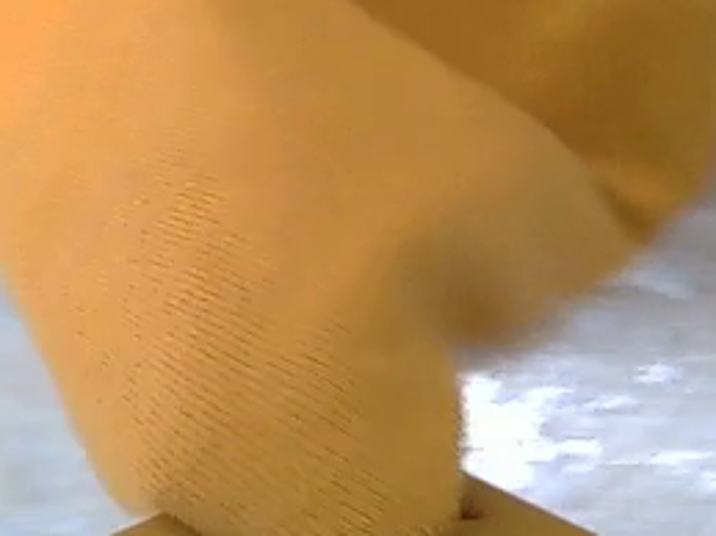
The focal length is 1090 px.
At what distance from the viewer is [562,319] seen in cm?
16.1

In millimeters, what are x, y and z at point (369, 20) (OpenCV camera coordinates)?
(1, -34, 145)

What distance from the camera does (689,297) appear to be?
5.99 inches

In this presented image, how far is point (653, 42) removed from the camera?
144 millimetres

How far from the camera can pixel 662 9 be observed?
0.142 meters

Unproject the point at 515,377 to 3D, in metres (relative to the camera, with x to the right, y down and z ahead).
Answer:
(0.023, 0.016, 0.166)

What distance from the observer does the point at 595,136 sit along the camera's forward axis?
5.91 inches

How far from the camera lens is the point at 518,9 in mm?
150

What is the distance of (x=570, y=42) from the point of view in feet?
0.484

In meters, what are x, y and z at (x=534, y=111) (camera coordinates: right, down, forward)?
(0.025, -0.022, 0.151)

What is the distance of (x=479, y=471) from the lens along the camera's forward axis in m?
0.172

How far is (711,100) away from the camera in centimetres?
14.4
